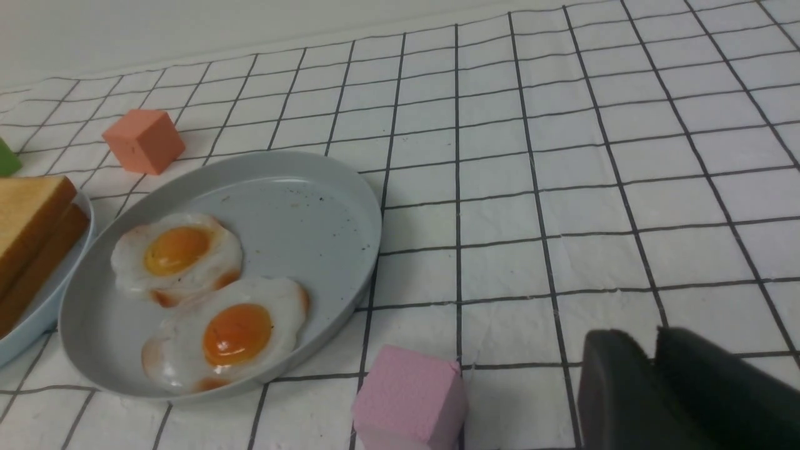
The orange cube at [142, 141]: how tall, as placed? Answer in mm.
35
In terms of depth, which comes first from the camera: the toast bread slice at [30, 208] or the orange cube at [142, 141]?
toast bread slice
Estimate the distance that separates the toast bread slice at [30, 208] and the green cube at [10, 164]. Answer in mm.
155
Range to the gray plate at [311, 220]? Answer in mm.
361
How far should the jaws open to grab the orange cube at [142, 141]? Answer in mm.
49
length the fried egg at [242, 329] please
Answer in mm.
91
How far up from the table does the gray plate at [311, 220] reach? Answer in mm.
16
